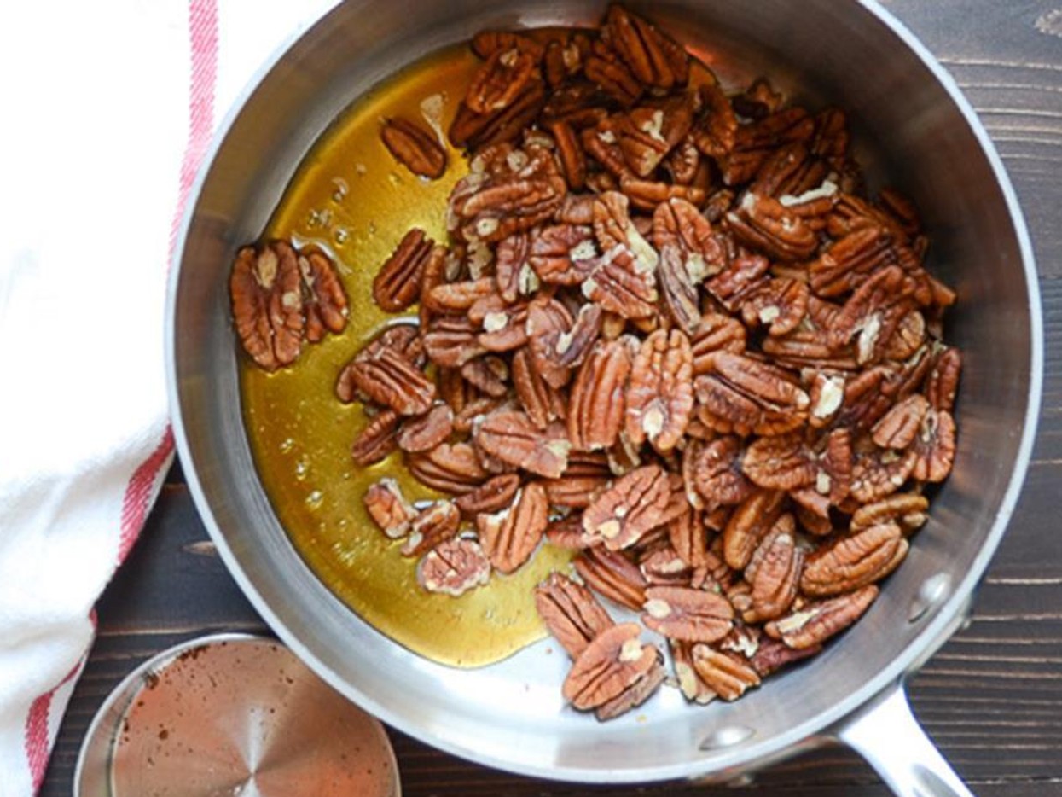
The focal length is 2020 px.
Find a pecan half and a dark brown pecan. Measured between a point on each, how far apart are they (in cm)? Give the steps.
Pecan half: at (659, 391), depth ~ 50.0 cm
Dark brown pecan: at (268, 303), depth ~ 51.4 cm
Gap in the image plane ~ 10.1 cm
Depth gap = 51.4 - 50.0 = 1.4 cm
Straight-line distance = sqrt(gap in the image plane**2 + depth gap**2) = sqrt(10.1**2 + 1.4**2) = 10.2 cm
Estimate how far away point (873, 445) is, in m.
0.50
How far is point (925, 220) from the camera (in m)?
0.51
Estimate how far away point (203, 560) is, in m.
0.52
